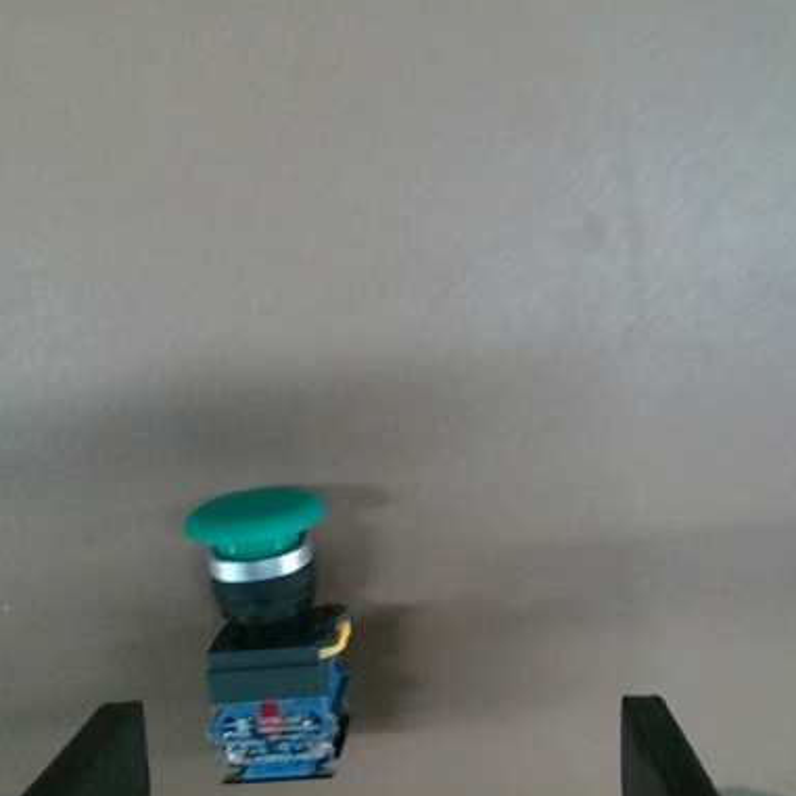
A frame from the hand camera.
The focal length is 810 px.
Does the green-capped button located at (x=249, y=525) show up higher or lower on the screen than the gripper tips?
The green-capped button located at (x=249, y=525) is higher in the picture.

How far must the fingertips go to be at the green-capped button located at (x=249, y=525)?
7.2 cm away.

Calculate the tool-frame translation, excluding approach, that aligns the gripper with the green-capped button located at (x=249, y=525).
Move 3.9 cm left and 2.5 cm up.

